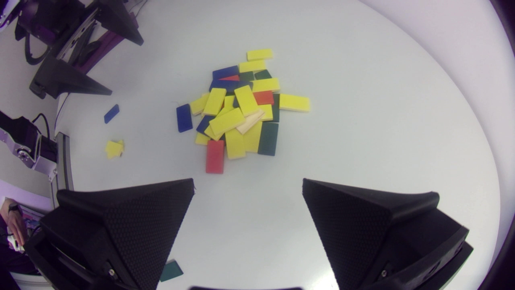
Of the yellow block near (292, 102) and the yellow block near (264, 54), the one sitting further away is the yellow block near (264, 54).
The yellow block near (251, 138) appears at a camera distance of 23.1 centimetres.
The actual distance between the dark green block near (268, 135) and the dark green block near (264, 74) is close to 10.0 centimetres.
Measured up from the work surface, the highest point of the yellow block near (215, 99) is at 1.8 centimetres.
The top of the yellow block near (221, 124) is 2.4 centimetres above the work surface.
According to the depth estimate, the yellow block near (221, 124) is 22.4 centimetres from the camera.
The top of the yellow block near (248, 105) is 2.3 centimetres above the work surface.
